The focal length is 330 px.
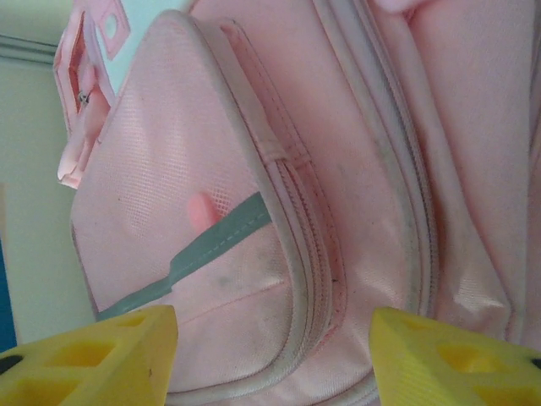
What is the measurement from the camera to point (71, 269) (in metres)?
0.662

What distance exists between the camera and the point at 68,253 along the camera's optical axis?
66.0 centimetres

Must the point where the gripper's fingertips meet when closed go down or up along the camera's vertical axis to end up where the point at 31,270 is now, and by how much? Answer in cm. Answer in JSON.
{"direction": "down", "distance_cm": 9.3}

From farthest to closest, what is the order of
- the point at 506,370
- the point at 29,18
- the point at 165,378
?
the point at 29,18 → the point at 165,378 → the point at 506,370

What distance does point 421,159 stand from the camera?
0.348 feet

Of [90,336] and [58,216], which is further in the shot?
[58,216]

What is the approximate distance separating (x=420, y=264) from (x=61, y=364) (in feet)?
0.327

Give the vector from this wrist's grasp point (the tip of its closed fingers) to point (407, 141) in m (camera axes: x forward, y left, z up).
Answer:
(0.011, -0.043, 0.053)

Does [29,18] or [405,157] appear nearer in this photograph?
[405,157]

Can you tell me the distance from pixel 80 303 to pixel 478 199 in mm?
754

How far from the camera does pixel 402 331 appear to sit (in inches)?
2.97

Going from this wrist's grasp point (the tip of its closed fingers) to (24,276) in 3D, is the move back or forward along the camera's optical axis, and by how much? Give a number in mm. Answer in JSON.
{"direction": "forward", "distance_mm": 517}

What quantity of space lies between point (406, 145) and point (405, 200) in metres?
0.017

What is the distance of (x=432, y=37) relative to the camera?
0.106 metres

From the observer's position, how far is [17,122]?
613mm

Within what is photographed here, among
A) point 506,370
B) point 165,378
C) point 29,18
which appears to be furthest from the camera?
point 29,18

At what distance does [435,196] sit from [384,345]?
52 millimetres

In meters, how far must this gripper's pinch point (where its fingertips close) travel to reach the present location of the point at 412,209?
0.055

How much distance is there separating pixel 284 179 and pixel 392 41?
2.25 inches

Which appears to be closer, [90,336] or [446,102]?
[90,336]

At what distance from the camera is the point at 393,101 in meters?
0.104

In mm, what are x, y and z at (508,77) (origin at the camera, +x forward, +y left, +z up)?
(95, -69, 36)

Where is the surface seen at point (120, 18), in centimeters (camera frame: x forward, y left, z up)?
(18.7, 8.4, 10.5)

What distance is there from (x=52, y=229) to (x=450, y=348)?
2.416 ft

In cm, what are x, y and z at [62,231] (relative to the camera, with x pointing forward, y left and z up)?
(65.5, 41.1, -5.6)

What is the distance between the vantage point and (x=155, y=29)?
0.444ft

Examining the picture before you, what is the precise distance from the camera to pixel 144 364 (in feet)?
0.239
